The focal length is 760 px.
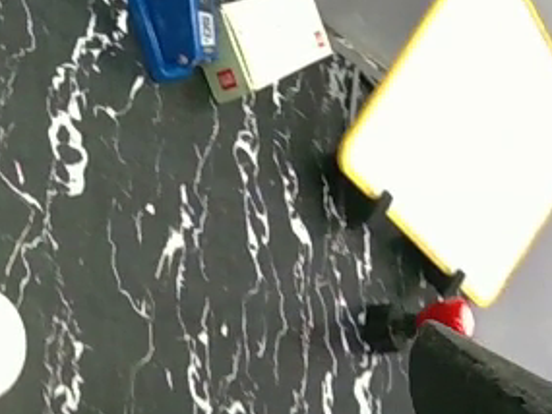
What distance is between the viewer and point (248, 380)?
1.543ft

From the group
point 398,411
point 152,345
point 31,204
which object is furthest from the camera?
point 398,411

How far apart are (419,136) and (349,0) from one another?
0.470ft

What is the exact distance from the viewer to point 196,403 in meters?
0.43

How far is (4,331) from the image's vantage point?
305 mm

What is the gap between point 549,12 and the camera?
704 mm

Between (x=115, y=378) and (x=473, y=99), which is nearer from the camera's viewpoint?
(x=115, y=378)

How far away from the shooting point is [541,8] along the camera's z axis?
696 mm

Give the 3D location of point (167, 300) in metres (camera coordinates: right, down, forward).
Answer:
(-0.061, 0.053, 0.423)

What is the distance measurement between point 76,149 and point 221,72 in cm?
13.2

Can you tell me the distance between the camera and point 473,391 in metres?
0.12

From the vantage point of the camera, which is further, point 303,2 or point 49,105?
point 303,2

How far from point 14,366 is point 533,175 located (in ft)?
1.84

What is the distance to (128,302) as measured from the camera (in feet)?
1.30

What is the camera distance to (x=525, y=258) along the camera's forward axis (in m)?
0.83

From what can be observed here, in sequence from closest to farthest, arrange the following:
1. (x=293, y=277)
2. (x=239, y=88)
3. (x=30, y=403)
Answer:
(x=30, y=403) → (x=239, y=88) → (x=293, y=277)

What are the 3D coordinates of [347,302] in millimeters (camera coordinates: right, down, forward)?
(54, 74, 593)

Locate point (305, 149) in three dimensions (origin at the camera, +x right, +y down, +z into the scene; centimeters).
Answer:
(2.1, -4.3, 58.6)

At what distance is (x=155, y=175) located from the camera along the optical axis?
43.7cm

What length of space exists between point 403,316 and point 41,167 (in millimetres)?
341

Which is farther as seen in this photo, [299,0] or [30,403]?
[299,0]

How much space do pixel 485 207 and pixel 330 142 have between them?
0.17 metres

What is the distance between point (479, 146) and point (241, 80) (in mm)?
271
